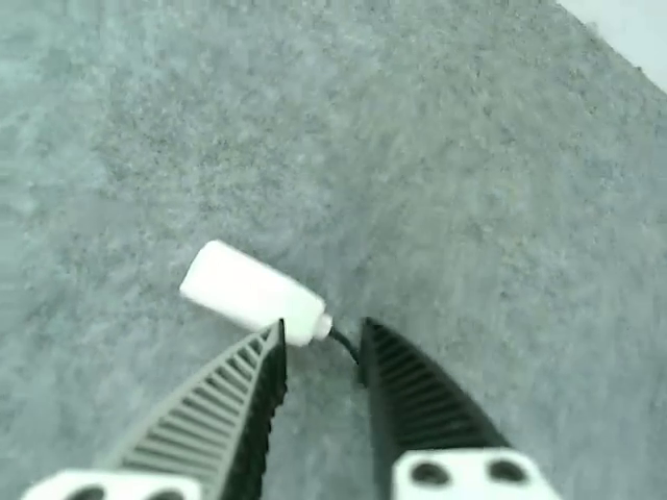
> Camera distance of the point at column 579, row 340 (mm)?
252 millimetres
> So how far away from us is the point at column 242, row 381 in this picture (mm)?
101 millimetres
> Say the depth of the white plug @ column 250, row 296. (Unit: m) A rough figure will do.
0.16 metres
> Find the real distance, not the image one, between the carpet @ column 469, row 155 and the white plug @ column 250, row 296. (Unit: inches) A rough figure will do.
6 inches
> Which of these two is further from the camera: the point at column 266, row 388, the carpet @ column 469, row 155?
the carpet @ column 469, row 155
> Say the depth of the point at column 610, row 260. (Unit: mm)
272 millimetres
